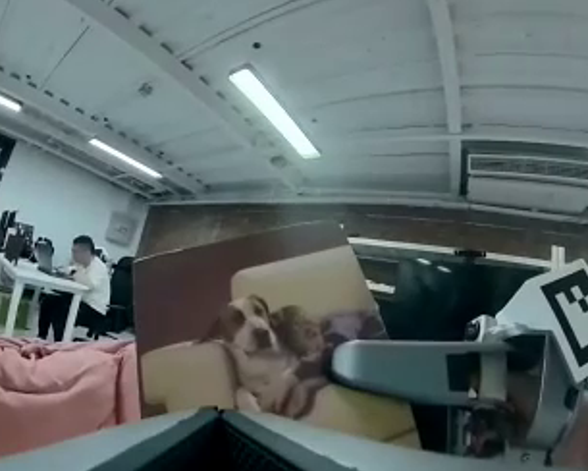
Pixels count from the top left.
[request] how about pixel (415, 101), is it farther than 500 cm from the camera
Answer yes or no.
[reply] No
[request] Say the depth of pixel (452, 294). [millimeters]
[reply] 2520 mm
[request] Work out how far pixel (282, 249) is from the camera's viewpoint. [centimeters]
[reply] 21.0 cm
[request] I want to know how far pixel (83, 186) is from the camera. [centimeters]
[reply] 446.2 cm
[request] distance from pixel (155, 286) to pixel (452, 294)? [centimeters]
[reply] 281.7 cm
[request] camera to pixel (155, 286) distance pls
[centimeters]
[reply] 18.0 cm
